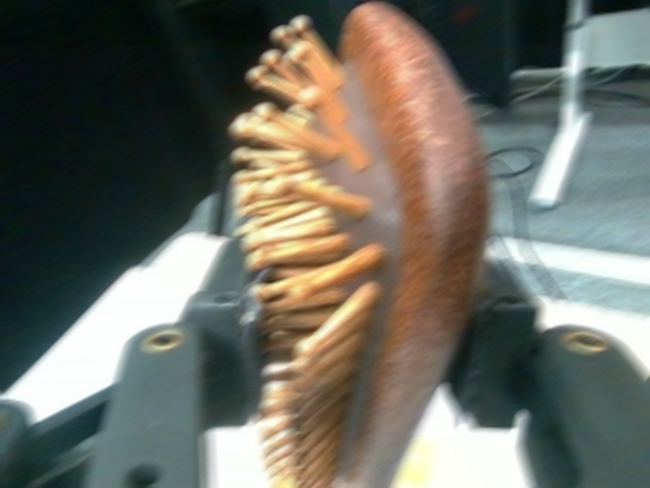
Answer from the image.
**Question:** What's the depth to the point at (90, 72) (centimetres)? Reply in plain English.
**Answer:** By my estimate, the point at (90, 72) is 117.1 cm from the camera.

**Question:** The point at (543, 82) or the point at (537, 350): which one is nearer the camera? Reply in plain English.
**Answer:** Looking at the point at (543, 82) and the point at (537, 350), what sits nearer the lens is the point at (537, 350).

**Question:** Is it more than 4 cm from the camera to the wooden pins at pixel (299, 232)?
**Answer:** Yes.

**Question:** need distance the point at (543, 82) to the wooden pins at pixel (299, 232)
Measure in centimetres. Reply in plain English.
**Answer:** The vector from the point at (543, 82) to the wooden pins at pixel (299, 232) has a length of 201.0 cm.

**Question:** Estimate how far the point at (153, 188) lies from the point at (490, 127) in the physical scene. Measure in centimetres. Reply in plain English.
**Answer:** The distance of the point at (490, 127) from the point at (153, 188) is about 124.4 cm.

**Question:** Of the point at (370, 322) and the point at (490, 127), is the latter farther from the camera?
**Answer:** Yes.

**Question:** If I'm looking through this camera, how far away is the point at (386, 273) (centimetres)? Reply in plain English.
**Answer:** From the lens, the point at (386, 273) is about 7.9 cm away.

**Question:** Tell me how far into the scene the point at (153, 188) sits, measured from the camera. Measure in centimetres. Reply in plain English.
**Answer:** In camera coordinates, the point at (153, 188) has a depth of 140.3 cm.

